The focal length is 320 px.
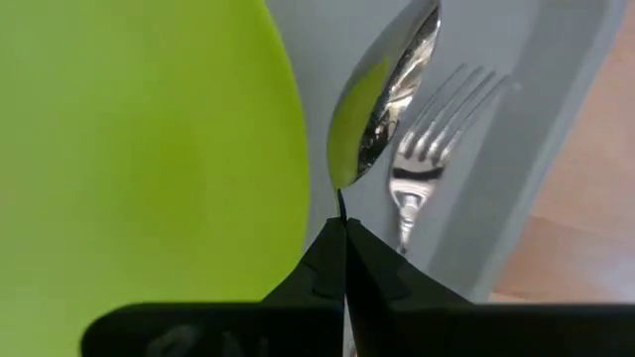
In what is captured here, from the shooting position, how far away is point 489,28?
0.434 feet

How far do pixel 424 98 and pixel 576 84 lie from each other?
77mm

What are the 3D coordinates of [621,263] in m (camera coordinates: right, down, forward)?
(0.175, 0.049, 0.182)

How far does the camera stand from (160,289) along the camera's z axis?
133 millimetres

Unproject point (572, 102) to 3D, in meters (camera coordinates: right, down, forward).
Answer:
(0.120, -0.036, 0.148)

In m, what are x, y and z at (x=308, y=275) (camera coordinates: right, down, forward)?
(-0.002, 0.019, 0.065)

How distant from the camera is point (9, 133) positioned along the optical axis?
0.362ft

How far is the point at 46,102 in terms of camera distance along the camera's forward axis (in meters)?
0.109

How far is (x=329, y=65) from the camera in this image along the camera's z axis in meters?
0.124

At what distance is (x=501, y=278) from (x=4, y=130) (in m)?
0.227

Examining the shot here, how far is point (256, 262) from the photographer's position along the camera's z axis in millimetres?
138

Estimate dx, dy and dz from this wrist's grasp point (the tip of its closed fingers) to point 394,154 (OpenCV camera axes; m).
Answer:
(0.023, -0.029, 0.029)

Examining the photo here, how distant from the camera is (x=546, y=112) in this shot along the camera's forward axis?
0.484 feet

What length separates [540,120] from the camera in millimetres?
148

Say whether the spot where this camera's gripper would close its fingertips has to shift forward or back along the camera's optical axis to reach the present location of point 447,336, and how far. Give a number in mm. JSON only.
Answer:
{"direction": "back", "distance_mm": 68}

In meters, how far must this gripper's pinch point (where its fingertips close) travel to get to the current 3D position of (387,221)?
0.044

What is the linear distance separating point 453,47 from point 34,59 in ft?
0.503

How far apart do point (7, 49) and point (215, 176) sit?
2.97 inches

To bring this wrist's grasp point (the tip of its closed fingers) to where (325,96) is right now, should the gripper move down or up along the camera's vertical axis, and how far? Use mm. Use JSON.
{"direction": "up", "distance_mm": 51}

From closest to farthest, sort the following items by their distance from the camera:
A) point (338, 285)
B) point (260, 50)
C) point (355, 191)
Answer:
1. point (338, 285)
2. point (260, 50)
3. point (355, 191)

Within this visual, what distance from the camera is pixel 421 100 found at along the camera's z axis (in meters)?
0.134

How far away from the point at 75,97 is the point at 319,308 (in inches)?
4.83

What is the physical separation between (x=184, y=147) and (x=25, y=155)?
0.054 m

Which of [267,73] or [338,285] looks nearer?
[338,285]

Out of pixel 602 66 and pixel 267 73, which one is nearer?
pixel 267 73

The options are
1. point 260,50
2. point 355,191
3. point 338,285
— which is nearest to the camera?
point 338,285
